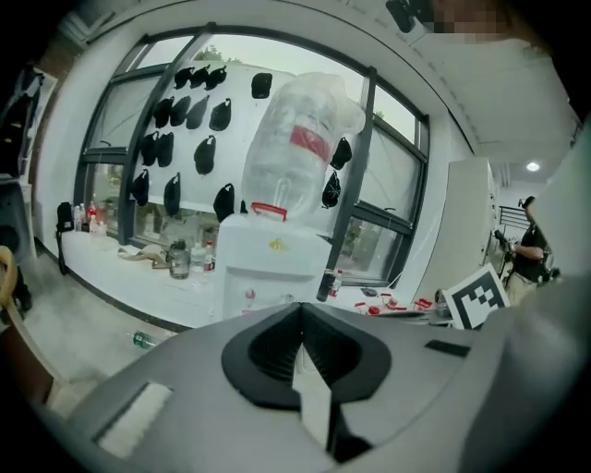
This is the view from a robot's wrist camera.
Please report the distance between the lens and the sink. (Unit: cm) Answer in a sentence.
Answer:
No sink in view, so I can't say.
How far is the spot at (353, 115) from me, looking through this camera (cm)? Answer in a sentence.
Answer:
Relative to the camera, the spot at (353, 115) sits at a depth of 35.9 cm.
By how much does the camera's distance to the spot at (373, 244) exceed its distance to the spot at (214, 225) (cm)? Answer in a sentence.
Answer:
The extra depth of the spot at (373, 244) over the spot at (214, 225) is 37.0 cm.
Depth to the dispenser, please. (Unit: cm) Answer in a sentence.
Answer:
From where the picture was taken, the dispenser is about 33.3 cm away.
